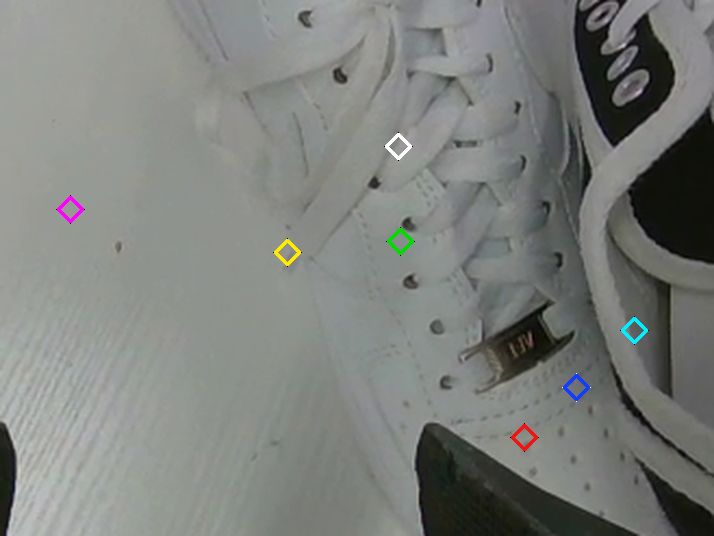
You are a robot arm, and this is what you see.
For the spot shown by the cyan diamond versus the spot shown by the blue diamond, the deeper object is the spot shown by the blue diamond.
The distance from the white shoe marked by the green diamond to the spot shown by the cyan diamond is 0.054 m.
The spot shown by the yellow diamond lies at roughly 0.282 m from the camera.
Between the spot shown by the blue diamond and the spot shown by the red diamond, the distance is 0.017 m.
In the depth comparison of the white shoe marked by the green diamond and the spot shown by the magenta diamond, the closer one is the white shoe marked by the green diamond.
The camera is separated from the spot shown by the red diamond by 0.213 m.
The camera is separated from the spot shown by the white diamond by 0.195 m.
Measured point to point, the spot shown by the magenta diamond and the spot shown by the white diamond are 0.134 m apart.
